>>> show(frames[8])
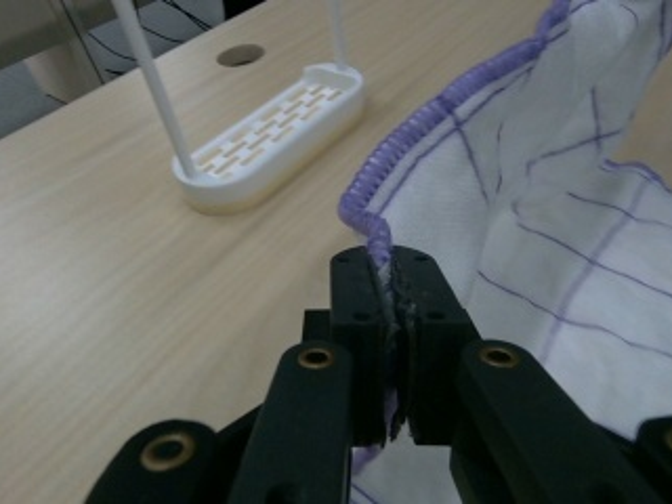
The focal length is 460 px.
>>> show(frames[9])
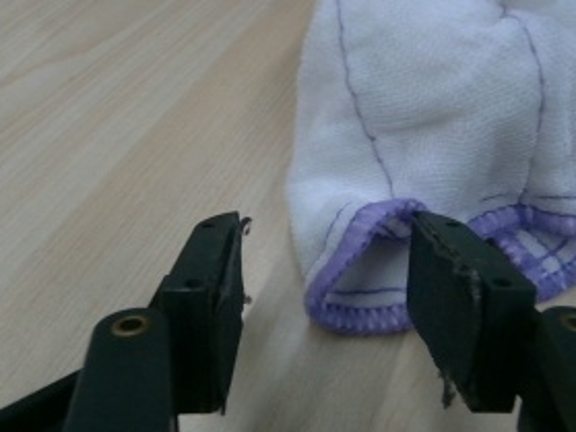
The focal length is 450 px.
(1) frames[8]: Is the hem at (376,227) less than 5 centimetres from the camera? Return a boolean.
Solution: false
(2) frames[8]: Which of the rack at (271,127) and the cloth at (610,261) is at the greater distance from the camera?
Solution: the rack
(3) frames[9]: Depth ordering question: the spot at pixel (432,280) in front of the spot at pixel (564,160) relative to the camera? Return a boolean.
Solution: true
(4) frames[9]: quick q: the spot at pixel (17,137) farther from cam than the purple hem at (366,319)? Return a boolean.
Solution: true
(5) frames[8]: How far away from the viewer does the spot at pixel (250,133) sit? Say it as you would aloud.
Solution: thirty-four centimetres
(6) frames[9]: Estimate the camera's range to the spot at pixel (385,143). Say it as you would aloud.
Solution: twelve centimetres
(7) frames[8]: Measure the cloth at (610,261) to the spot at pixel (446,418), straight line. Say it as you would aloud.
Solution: twenty centimetres
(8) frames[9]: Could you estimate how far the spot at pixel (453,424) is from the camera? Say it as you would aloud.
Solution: ten centimetres
